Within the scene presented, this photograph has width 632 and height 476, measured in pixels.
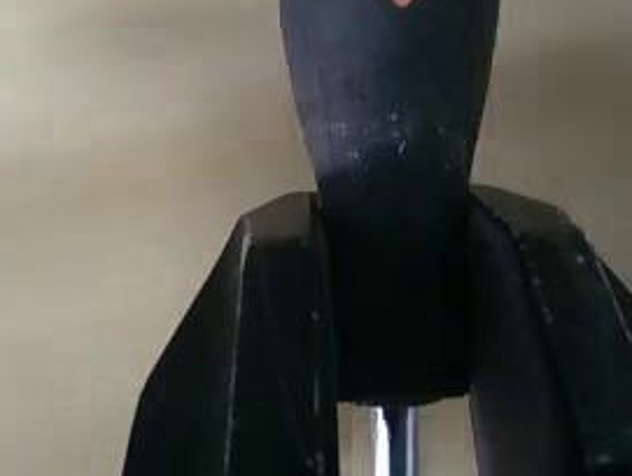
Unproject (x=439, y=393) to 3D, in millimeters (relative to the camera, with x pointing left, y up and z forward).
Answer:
(-12, -15, 94)

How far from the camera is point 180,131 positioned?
0.14 m

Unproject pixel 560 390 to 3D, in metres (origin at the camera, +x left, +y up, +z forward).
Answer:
(-0.018, -0.011, 0.069)

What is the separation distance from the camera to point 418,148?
89 mm

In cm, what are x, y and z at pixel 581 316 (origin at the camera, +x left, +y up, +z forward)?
(-2.1, -0.6, 7.4)

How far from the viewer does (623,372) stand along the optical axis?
0.07 meters

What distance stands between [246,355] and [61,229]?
0.08 meters

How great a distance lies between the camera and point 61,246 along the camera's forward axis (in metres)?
0.15

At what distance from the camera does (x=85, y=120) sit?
0.15 meters

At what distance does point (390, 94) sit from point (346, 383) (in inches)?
1.16

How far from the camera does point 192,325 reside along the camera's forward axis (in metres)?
0.08

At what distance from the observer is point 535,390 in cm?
7.2

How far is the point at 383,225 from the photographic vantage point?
9.0cm

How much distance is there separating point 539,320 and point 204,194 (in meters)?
0.08

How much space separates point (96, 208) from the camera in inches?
5.73

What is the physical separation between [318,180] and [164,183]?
55 millimetres

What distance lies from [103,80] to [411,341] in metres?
0.08
